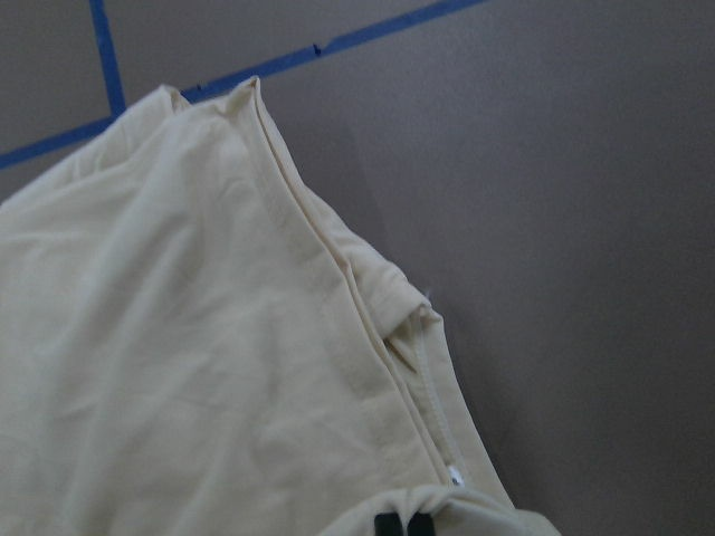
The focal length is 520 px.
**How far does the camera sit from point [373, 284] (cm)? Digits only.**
26.7

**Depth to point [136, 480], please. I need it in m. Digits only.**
0.251

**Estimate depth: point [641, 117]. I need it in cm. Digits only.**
27.8

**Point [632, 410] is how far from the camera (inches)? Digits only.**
9.5

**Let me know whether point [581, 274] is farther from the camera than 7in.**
yes

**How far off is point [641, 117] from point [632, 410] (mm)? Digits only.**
154

